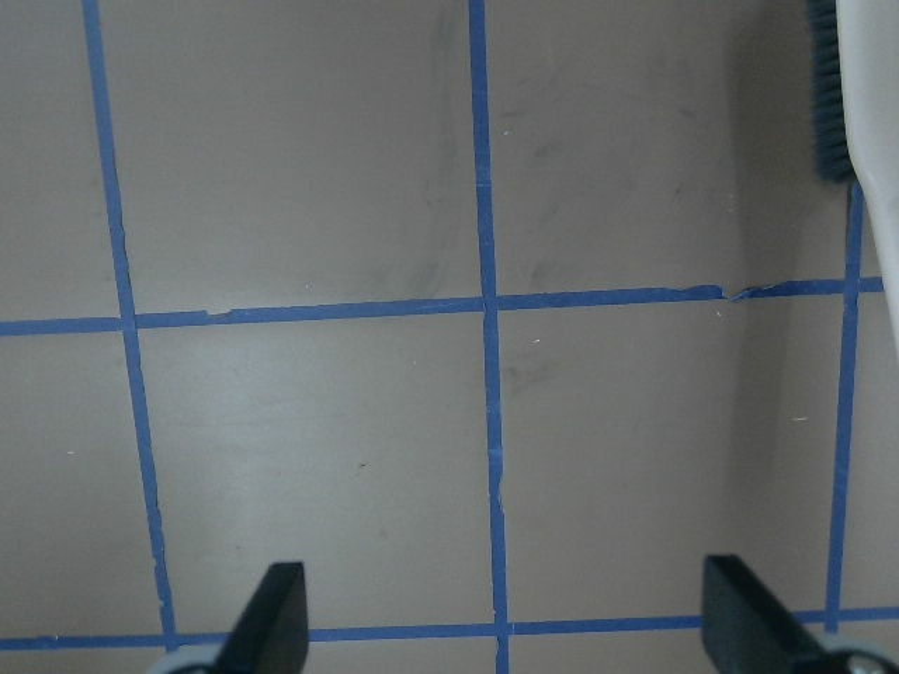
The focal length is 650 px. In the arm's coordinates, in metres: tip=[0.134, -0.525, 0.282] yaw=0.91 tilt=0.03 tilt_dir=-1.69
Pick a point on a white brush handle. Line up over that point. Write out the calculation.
White brush handle: at (878, 76)
Going straight down, the gripper lands at: (483, 376)
Offset right in the picture ≈ 0.218 m
Offset up in the picture ≈ 0.177 m
Picture right, in the arm's axes = (cos(yaw), sin(yaw)) = (cos(0.91), sin(0.91)) = (0.614, 0.790)
Picture up, in the arm's axes = (-sin(yaw), cos(yaw)) = (-0.790, 0.614)
Move = offset right × picture right + offset up × picture up = 0.218 × (0.614, 0.790) + 0.177 × (-0.790, 0.614) = (-0.006, 0.281) m
Target = tip + move = (0.134, -0.525) + (-0.006, 0.281) = (0.128, -0.244) m
Length of the move = √((-0.006)² + 0.281²) = 0.281 m
Lined up before the move (within 0.02 m)? 0.281 ≥ 0.02, so no
